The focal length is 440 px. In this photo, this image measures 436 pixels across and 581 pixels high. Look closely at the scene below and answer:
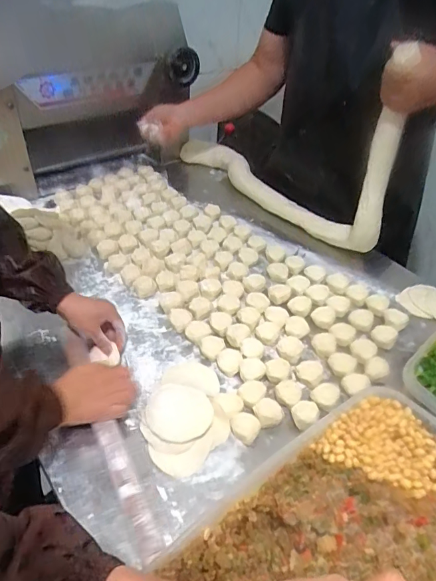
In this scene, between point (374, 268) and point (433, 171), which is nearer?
point (374, 268)

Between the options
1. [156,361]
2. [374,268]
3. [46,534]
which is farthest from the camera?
[374,268]

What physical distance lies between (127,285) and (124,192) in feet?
1.04

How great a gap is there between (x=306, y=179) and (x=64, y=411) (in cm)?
75.2

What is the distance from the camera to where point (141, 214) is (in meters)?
0.99

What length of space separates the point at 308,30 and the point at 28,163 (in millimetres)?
670

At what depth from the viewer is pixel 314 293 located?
831 mm

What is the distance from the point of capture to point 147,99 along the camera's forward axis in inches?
47.91

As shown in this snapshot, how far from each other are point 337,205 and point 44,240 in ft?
2.28

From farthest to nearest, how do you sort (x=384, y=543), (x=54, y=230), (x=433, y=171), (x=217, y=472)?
1. (x=433, y=171)
2. (x=54, y=230)
3. (x=217, y=472)
4. (x=384, y=543)

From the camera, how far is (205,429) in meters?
0.59

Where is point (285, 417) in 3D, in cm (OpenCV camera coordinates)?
(9.9, 18.7, 64.3)

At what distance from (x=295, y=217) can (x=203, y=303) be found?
0.38 metres

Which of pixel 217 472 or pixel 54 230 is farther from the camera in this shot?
pixel 54 230

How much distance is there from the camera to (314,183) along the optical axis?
3.449 feet

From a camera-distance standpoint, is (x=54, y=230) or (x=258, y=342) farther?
(x=54, y=230)

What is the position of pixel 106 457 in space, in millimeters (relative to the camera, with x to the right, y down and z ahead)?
(-142, 213, 560)

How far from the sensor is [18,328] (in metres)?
0.74

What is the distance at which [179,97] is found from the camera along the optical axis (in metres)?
1.21

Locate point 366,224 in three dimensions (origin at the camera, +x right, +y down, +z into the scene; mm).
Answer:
(292, -130, 863)

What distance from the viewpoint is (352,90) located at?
89.1 centimetres

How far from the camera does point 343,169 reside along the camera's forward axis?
103.7cm

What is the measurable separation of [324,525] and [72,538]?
23.5 centimetres
